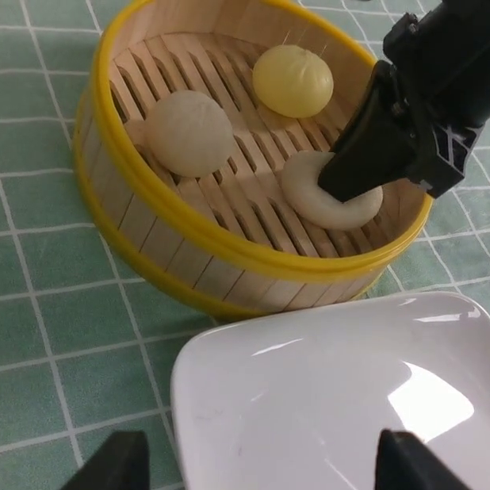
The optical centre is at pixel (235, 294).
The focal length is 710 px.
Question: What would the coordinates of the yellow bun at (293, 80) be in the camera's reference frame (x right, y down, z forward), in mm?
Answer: [37, -140, 468]

